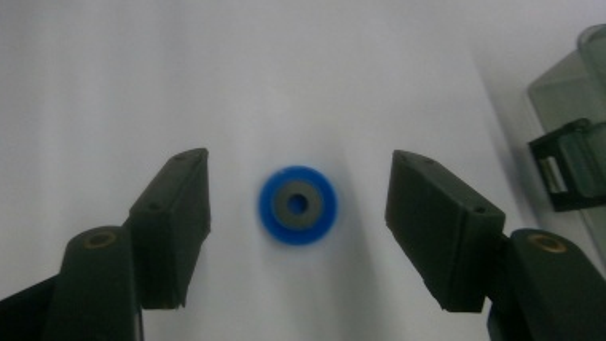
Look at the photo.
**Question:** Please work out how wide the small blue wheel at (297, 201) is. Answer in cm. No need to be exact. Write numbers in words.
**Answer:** three centimetres

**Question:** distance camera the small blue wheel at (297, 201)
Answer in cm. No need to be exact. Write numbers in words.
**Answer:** thirteen centimetres

